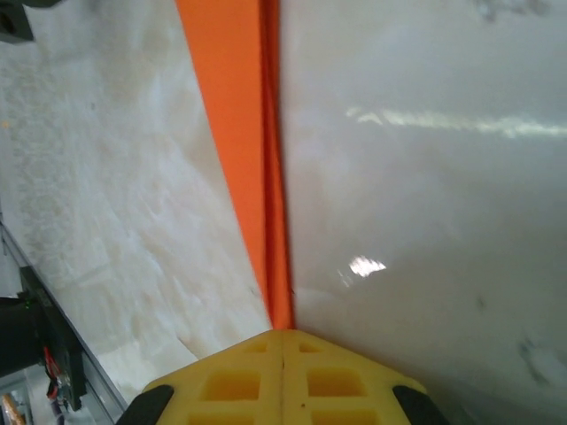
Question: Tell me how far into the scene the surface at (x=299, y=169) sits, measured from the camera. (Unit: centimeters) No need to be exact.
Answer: About 8 centimeters from the camera.

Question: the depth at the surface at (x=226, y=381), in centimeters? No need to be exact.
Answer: I'd estimate 7 centimeters.

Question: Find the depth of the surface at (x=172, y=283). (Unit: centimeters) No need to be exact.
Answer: 14 centimeters, roughly.

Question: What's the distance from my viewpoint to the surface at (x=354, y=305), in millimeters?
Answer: 78 millimeters or so.

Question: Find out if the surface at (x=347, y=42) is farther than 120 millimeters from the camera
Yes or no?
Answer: No.

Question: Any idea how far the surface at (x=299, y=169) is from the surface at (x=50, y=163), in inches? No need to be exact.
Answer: My estimate is 10 inches.

